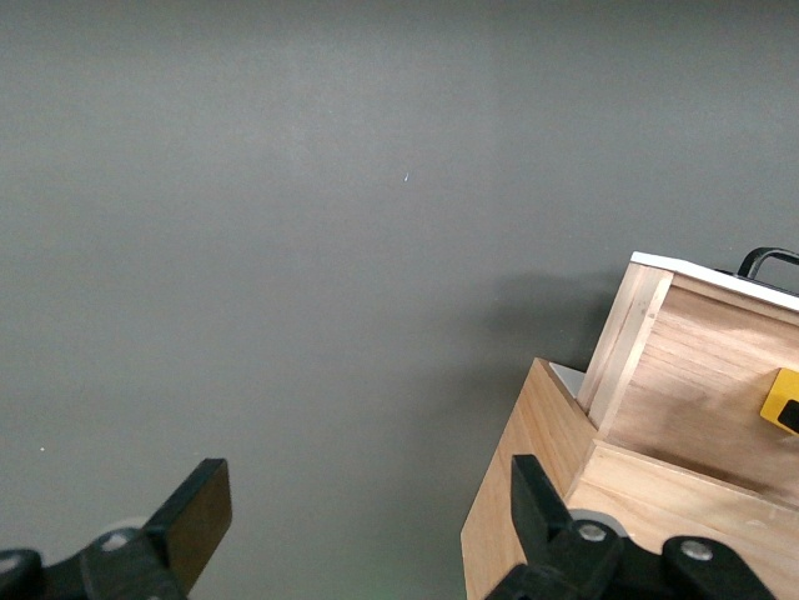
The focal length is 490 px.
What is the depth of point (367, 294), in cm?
56.0
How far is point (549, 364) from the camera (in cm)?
55.5
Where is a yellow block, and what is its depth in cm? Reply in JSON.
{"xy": [780, 409], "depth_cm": 44.8}
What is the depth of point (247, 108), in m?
0.521
